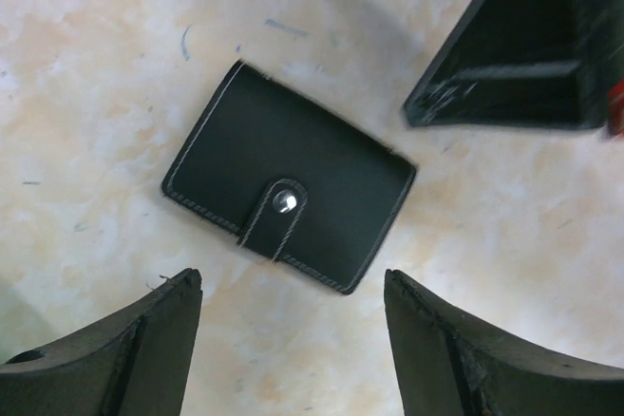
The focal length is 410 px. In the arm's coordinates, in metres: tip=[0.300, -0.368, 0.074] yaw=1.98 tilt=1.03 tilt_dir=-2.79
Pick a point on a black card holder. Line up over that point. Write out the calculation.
Black card holder: pixel (280, 173)
Where the gripper would land: (280, 284)
Error right in the picture ~ -0.002 m
Error up in the picture ~ 0.051 m
Picture right, in the arm's axes = (cos(yaw), sin(yaw)) = (cos(1.98), sin(1.98)) = (-0.398, 0.917)
Picture up, in the arm's axes = (-sin(yaw), cos(yaw)) = (-0.917, -0.398)
Move = error right * picture right + error up * picture up = -0.002 * (-0.398, 0.917) + 0.051 * (-0.917, -0.398) = (-0.046, -0.022) m
Target = tip + move = (0.300, -0.368) + (-0.046, -0.022) = (0.254, -0.390) m
Length of the move = sqrt((-0.046)**2 + (-0.022)**2) = 0.051 m
Lined up before moving (within 0.02 m)? 0.051 >= 0.02, so no
